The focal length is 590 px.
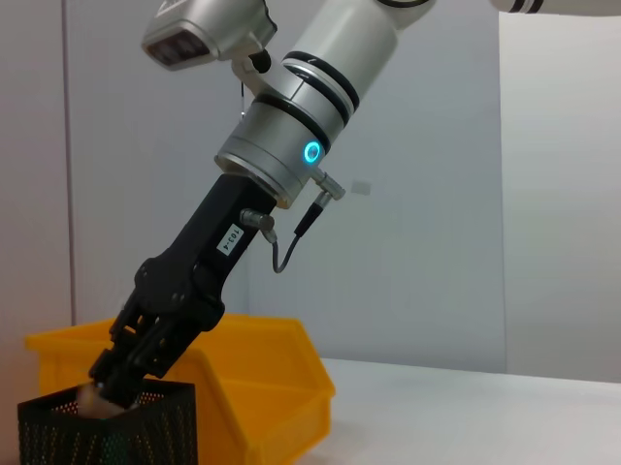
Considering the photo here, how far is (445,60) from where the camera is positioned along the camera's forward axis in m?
0.837

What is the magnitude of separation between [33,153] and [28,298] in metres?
0.134

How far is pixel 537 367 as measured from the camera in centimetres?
147.9

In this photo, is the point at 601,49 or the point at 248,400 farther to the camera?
the point at 601,49

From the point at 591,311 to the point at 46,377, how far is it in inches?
51.77

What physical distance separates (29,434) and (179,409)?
7.9 cm

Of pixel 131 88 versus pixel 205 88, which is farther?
pixel 205 88

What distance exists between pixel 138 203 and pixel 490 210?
46.9cm

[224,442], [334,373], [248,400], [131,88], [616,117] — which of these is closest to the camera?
[224,442]

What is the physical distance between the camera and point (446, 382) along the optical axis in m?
0.752

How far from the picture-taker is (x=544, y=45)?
4.753ft

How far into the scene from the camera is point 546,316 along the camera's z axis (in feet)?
4.822

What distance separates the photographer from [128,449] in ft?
1.008

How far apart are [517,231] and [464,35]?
775 millimetres

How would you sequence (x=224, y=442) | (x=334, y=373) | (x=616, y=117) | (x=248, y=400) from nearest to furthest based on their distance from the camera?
(x=224, y=442) < (x=248, y=400) < (x=334, y=373) < (x=616, y=117)

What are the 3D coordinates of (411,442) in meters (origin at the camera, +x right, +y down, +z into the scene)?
(0.100, 0.192, 0.549)

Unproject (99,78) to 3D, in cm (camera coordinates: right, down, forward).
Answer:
(-21.9, -16.8, 64.0)

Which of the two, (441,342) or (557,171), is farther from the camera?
(557,171)

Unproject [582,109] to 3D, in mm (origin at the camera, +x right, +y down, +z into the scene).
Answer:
(668, -300, 1429)

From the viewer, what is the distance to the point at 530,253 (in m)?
1.477

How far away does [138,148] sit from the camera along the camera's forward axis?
698 millimetres

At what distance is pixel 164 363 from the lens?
353 millimetres

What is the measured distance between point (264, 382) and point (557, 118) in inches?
47.25
